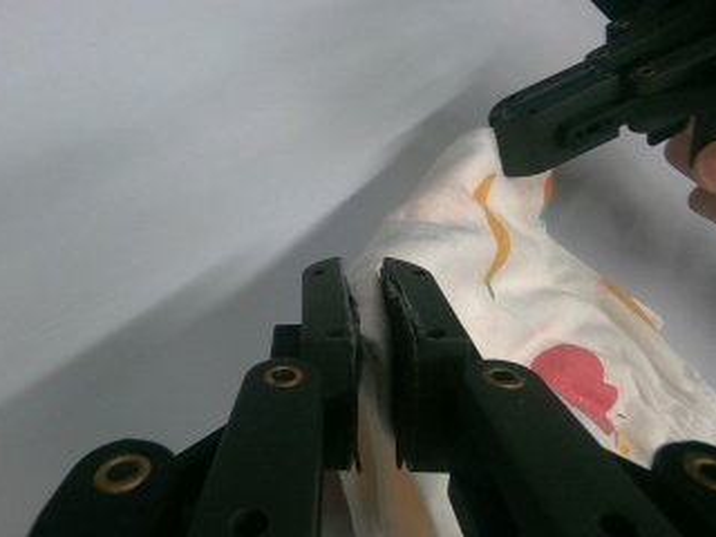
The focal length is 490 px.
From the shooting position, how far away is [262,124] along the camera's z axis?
17.3cm

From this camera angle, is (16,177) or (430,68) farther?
(430,68)

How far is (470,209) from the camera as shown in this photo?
0.460ft

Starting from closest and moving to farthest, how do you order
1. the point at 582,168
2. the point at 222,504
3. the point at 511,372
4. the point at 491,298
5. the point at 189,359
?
the point at 222,504 < the point at 511,372 < the point at 189,359 < the point at 491,298 < the point at 582,168

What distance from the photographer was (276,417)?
0.06 meters

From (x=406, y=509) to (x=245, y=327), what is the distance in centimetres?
7.0

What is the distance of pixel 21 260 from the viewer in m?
0.11

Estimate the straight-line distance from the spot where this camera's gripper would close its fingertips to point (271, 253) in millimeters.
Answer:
48

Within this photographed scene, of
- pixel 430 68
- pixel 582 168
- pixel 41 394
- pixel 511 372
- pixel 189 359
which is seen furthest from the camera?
pixel 582 168

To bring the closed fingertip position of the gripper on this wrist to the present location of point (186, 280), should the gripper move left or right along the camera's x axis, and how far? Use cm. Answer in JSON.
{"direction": "left", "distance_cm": 4.8}

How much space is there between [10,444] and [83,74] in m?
0.11

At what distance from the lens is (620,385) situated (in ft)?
0.56

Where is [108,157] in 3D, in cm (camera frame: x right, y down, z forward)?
(-7.3, -3.3, 13.7)

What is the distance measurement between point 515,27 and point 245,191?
24.1 cm

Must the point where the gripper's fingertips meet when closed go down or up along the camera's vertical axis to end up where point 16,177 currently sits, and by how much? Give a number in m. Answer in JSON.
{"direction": "up", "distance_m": 0.031}

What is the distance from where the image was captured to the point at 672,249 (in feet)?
0.93

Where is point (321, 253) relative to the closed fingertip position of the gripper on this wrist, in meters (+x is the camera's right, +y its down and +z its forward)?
(-0.013, -0.012, 0.046)

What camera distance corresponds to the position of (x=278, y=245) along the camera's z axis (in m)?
0.15

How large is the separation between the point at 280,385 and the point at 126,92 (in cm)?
12.7

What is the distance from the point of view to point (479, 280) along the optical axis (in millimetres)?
138

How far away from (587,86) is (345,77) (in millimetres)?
93

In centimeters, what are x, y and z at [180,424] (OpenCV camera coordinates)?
(-4.3, 3.8, 11.5)

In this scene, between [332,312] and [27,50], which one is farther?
[27,50]

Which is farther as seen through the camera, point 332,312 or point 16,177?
point 16,177

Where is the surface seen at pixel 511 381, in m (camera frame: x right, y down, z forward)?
(0.022, 0.016, 0.071)

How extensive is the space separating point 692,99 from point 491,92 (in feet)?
0.37

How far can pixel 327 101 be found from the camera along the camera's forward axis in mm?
195
